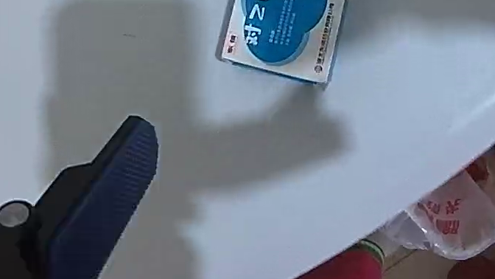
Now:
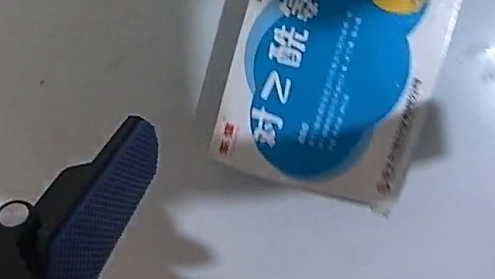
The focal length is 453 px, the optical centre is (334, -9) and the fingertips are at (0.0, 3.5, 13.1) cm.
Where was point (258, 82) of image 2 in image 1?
[248, 10]
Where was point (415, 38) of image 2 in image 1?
out of view
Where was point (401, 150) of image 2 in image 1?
[326, 45]
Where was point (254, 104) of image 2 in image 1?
[246, 22]
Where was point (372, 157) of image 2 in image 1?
[310, 50]
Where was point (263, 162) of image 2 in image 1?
[251, 55]
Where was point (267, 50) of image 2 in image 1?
out of view
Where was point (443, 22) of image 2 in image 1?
out of view
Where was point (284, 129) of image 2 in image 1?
[262, 35]
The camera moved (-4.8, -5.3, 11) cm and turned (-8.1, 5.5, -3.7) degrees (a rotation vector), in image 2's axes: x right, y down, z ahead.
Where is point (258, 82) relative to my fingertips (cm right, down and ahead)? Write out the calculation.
In image 1: (248, 10)
Lens distortion: small
Corrected for the turn = (248, 10) rotated by (8.1, -5.5, 3.7) degrees = (202, -62)
Disparity in y = -62 − 82 = -144 px
Pixels from centre = -62 − (-9) = -53 px
Depth = (focal length × move down − pixels from centre × move ahead) ÷ disparity = (453 × (-5.3) − (-53) × 11) ÷ (-144) = (-2400.9 − (-583)) ÷ (-144) = -1817.9 ÷ (-144) = 12.6 cm
Right of the camera = (x − centre x) × depth ÷ focal length = (258 − 334) × 12.6 ÷ 453 = -2.1 cm
Down from the camera = (y − centre y) × depth ÷ focal length = (82 − (-9)) × 12.6 ÷ 453 = 2.5 cm
From the fingertips = (right, down, depth) − fingertips = (-2.1, 2.5, 12.6) − (0.0, 3.5, 13.1) = (-2.1, -1.0, -0.5) cm
Would closing now pinch that exact spot? maybe
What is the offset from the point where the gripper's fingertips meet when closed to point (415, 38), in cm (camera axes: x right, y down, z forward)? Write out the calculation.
In image 1: out of view, so can't triangulate
Estimated depth ≈ 12.8 cm
Right of the camera = (x − centre x) × depth ÷ focal length = (415 − 334) × 12.8 ÷ 453 = 2.3 cm
Down from the camera = (y − centre y) × depth ÷ focal length = (38 − (-9)) × 12.8 ÷ 453 = 1.3 cm
From the fingertips = (right, down, depth) − fingertips = (2.3, 1.3, 12.8) − (0.0, 3.5, 13.1) = (2.3, -2.2, -0.3) cm
Would closing now pinch that exact spot? no
